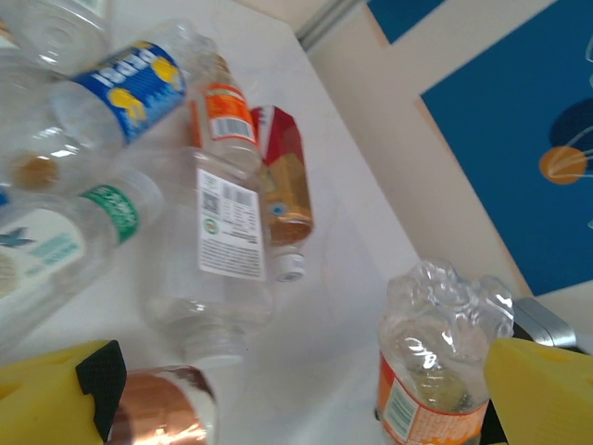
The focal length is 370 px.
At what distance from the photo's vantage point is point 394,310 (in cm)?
16.3

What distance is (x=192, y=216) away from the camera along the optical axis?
0.839 ft

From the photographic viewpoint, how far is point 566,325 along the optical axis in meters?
0.20

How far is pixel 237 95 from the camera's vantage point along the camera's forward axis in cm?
35.2

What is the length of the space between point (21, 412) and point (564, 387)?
3.80 inches

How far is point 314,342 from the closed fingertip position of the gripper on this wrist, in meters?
0.29

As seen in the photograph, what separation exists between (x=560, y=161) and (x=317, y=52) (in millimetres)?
497

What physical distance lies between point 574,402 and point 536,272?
0.67 m

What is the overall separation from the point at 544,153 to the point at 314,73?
41.7 cm

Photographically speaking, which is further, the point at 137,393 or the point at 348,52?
the point at 348,52

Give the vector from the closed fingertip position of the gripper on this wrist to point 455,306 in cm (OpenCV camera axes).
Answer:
(6.5, 0.1, 6.0)

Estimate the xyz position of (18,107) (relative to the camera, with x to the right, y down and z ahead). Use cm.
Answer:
(-15.6, -6.4, 20.2)

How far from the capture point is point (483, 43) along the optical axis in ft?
1.99

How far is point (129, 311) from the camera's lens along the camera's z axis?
247 mm

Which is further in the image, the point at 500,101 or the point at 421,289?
the point at 500,101

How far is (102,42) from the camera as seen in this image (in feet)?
0.84

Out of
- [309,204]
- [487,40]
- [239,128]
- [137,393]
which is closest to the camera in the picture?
[137,393]

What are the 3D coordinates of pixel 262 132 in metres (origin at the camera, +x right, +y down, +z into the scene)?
(-0.034, -0.089, 0.362)

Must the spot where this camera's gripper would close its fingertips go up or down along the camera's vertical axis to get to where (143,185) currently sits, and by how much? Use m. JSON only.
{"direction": "up", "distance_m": 0.059}

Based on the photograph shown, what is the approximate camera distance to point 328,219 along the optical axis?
0.49 meters

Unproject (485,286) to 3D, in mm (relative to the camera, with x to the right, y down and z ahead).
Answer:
(83, 28, 159)

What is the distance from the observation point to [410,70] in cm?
67.5

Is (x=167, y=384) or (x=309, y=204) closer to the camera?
(x=167, y=384)

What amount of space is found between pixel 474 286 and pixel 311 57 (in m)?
0.72

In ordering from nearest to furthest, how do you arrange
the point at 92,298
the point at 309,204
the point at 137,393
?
1. the point at 137,393
2. the point at 92,298
3. the point at 309,204

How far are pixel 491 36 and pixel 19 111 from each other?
2.188ft

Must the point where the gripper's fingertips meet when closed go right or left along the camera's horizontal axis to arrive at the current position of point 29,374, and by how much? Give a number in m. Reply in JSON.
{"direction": "left", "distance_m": 0.056}
